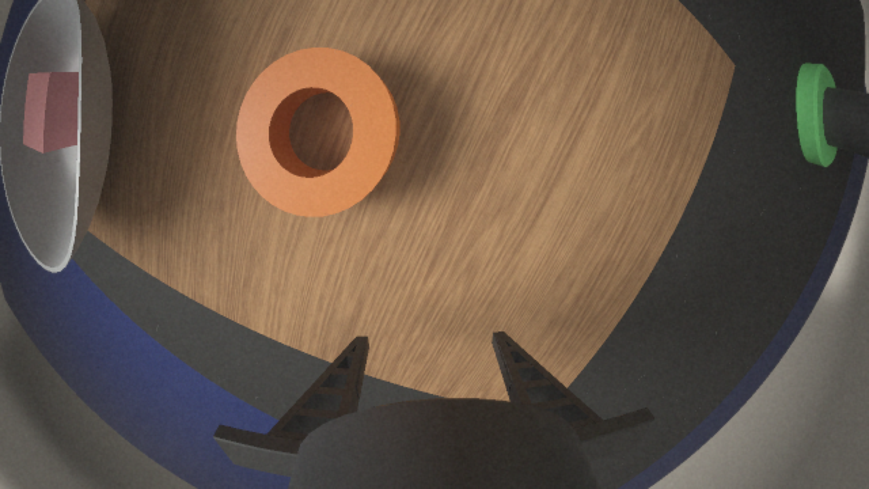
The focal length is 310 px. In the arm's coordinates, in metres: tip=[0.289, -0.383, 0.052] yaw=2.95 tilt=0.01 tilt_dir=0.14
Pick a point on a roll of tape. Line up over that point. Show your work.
Roll of tape: at (277, 113)
Where the gripper would land: (429, 313)
Offset right in the picture: about -0.055 m
Offset up in the picture: about 0.093 m
Picture right, in the arm's axes = (cos(yaw), sin(yaw)) = (cos(2.95), sin(2.95)) = (-0.982, 0.190)
Picture up, in the arm's axes = (-sin(yaw), cos(yaw)) = (-0.190, -0.982)
Move = offset right * picture right + offset up * picture up = -0.055 * (-0.982, 0.190) + 0.093 * (-0.190, -0.982) = (0.036, -0.102) m
Target = tip + move = (0.289, -0.383) + (0.036, -0.102) = (0.325, -0.485) m
Length of the move = sqrt(0.036^2 + (-0.102)^2) = 0.108 m
Lined up before moving (within 0.02 m)? 0.108 >= 0.02, so no
